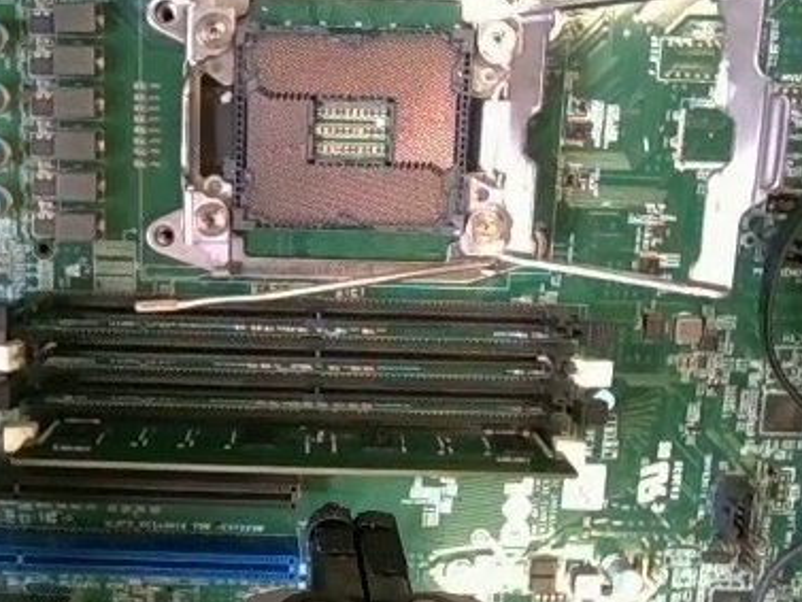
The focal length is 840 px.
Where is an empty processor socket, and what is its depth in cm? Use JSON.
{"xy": [356, 130], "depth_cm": 21.1}
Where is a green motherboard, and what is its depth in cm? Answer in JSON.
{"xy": [677, 473], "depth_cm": 22.8}
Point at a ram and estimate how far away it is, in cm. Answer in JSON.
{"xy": [294, 445], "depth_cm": 20.9}
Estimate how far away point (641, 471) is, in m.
0.228
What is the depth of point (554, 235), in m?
0.216
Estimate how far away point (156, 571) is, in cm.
22.7
